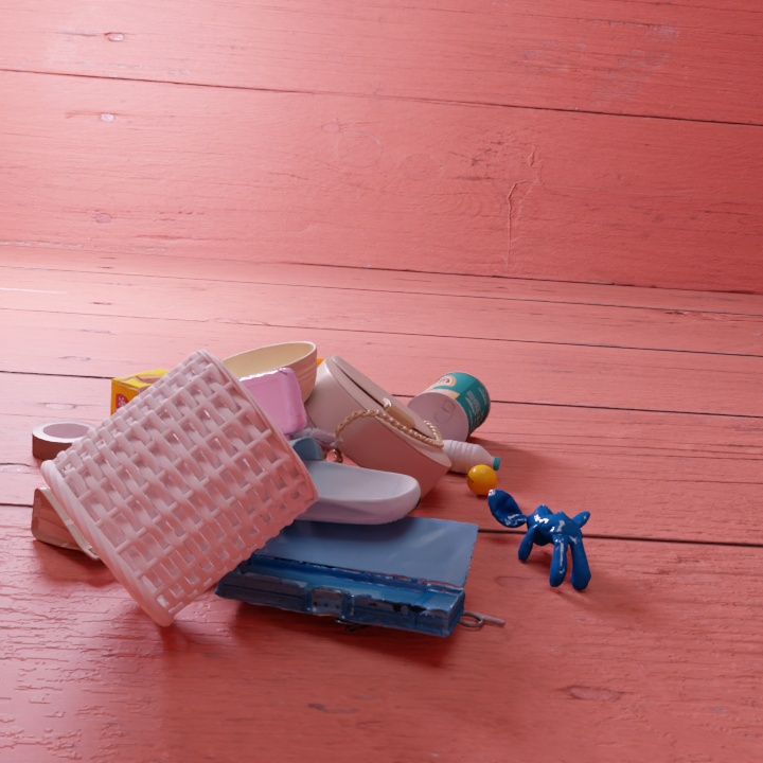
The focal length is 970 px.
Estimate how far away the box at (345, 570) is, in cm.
97.5
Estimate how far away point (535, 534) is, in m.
1.08
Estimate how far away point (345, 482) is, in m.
1.01
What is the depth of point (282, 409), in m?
1.10
